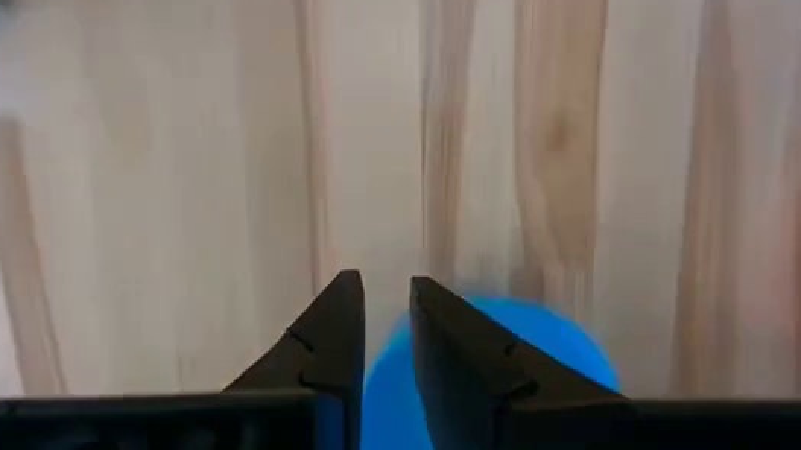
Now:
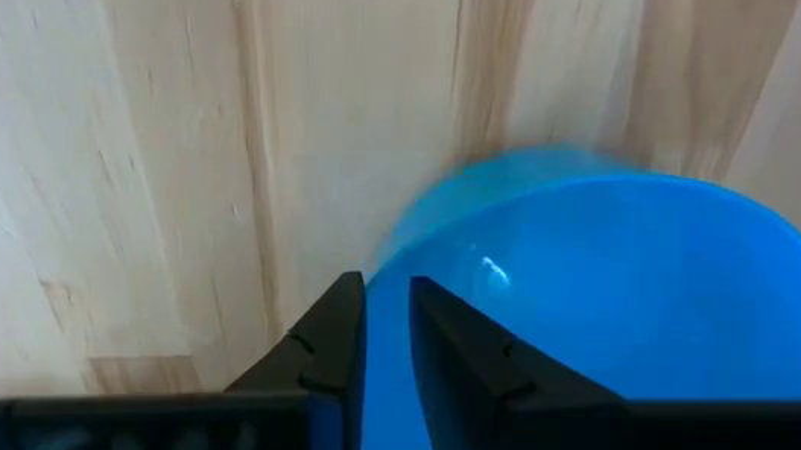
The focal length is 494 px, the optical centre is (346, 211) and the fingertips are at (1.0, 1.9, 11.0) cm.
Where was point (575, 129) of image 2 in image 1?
[494, 277]
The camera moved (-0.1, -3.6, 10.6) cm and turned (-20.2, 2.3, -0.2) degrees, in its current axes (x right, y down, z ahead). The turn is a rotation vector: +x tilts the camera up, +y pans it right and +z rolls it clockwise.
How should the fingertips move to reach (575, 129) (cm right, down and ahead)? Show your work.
In image 1: (494, 277)
Lens distortion: small
Without the rotation = (494, 277) rotated by (20.2, -2.3, 0.2) degrees = (475, 101)
Disparity in x = 475 - 575 = -100 px
Pixels from centre = 475 - 346 = 129 px
Depth = (focal length * move right - pixels from centre * move ahead) / disparity = (494 * (-0.1) - 129 * 10.6) / (-100) = (-49.4 - 1367.4) / (-100) = -1416.8 / (-100) = 14.2 cm
Right of the camera = (x - centre x) * depth / focal length = (575 - 346) * 14.2 / 494 = 6.6 cm
Down from the camera = (y - centre y) * depth / focal length = (129 - 211) * 14.2 / 494 = -2.4 cm
Offset = (right, down, depth) - fingertips = (6.6, -2.4, 14.2) - (1.0, 1.9, 11.0) = (5.6, -4.3, 3.2) cm
Between the fingers? no
